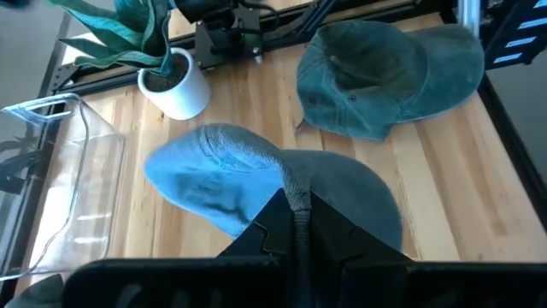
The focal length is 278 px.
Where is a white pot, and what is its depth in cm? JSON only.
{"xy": [175, 85], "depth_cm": 43.4}
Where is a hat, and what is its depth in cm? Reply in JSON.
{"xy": [231, 174], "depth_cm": 12.4}
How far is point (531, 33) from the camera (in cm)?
50.4
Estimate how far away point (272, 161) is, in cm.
10.6
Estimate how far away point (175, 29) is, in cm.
58.9
